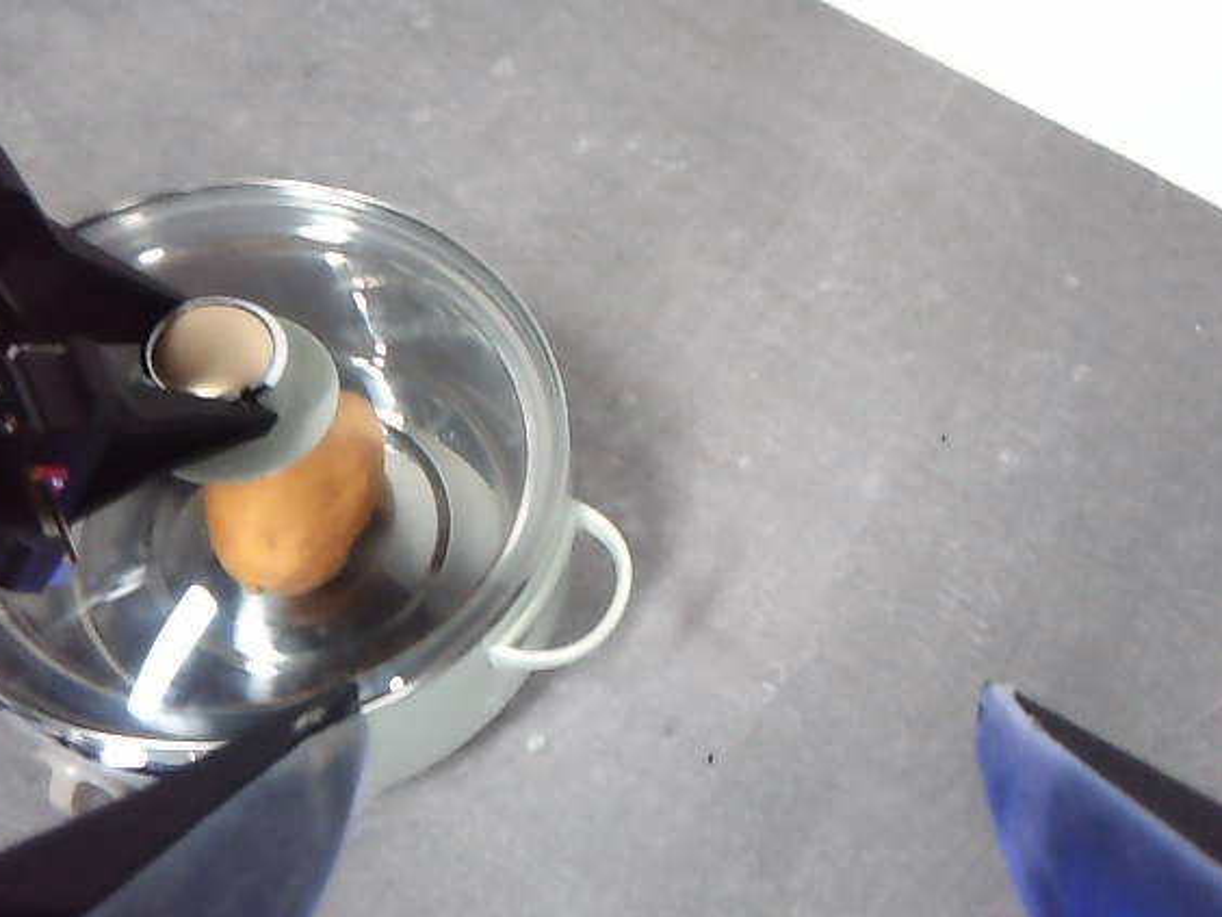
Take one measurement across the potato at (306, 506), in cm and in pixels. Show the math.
True size ≈ 7.9 cm
Edge pixels: (223, 566), (384, 452)
Size in pixels = √((384 - 223)² + (566 - 452)²) = 197 px
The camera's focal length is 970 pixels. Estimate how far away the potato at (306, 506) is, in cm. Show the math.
Depth = focal length × true size / size in pixels = 970 × 7.9 / 197 = 38.9 cm
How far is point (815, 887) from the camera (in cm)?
7.9
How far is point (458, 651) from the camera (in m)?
0.349
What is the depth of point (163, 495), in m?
0.441
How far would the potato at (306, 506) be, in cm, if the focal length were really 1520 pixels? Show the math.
Depth = focal length × true size / size in pixels = 1520 × 7.9 / 197 = 61.0 cm
